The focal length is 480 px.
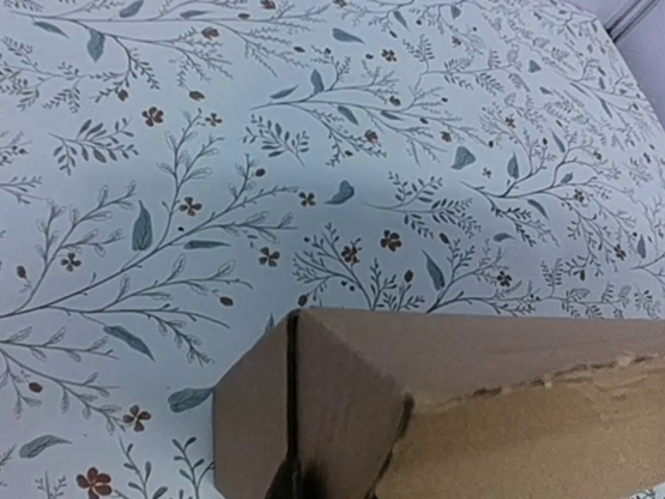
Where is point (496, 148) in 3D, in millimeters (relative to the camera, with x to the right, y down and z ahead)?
(158, -96, 436)

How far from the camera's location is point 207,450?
25.3cm

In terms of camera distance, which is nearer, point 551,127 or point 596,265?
point 596,265

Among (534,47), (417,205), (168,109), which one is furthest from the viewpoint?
(534,47)

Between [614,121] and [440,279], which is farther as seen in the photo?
[614,121]

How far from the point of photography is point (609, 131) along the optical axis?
21.17 inches

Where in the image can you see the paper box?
(507, 423)

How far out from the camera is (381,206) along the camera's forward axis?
362mm

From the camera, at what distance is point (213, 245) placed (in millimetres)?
304

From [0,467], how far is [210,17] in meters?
0.38

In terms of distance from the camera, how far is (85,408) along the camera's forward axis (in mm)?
238

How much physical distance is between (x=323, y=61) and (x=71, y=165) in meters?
0.23

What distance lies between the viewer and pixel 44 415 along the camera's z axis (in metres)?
0.23

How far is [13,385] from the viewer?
0.23 m

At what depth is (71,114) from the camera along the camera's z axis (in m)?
0.30

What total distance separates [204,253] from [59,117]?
0.15 metres

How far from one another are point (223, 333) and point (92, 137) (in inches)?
6.55

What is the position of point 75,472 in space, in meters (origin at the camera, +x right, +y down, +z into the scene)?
(-0.142, 0.126, 0.222)
